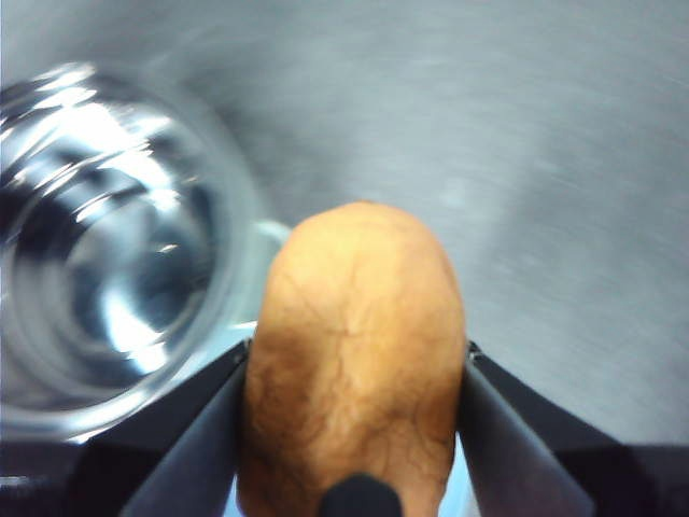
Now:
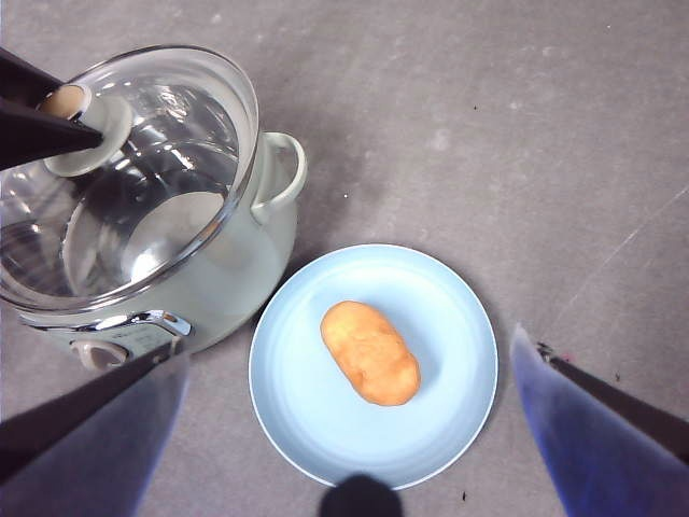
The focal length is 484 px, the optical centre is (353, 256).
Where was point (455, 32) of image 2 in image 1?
[500, 43]
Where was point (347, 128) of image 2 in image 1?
[352, 152]
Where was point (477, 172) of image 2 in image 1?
[490, 245]
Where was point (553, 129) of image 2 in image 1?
[582, 208]
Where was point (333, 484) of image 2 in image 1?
out of view
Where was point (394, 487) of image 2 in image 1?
out of view
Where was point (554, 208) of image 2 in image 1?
[562, 307]
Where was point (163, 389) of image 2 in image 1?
on the gripper
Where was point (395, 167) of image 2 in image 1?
hidden
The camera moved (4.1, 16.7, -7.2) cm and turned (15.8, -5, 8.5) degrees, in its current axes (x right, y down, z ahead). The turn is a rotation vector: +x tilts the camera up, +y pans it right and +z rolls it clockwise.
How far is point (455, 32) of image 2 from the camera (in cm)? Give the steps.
Same point in image 1: (500, 43)
Lens distortion: small
Corrected for the turn = (500, 43) rotated by (-15.8, 5, -8.5) degrees = (511, 164)
Disparity in y = 164 - 32 = 132 px
Pixels from centre = 164 - 256 = -92 px
Depth = (focal length * move down - pixels from centre * move ahead) / disparity = (484 * 16.7 - (-92) * (-7.2)) / 132 = (8082.8 - 662.4) / 132 = 7420.4 / 132 = 56.2 cm
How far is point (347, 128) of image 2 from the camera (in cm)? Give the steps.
Same point in image 1: (352, 152)
Lens distortion: small
Corrected for the turn = (352, 152) rotated by (-15.8, 5, -8.5) degrees = (389, 285)
Disparity in y = 285 - 128 = 157 px
Pixels from centre = 285 - 256 = 29 px
Depth = (focal length * move down - pixels from centre * move ahead) / disparity = (484 * 16.7 - 29 * (-7.2)) / 157 = (8082.8 - (-208.8)) / 157 = 8291.6 / 157 = 52.8 cm
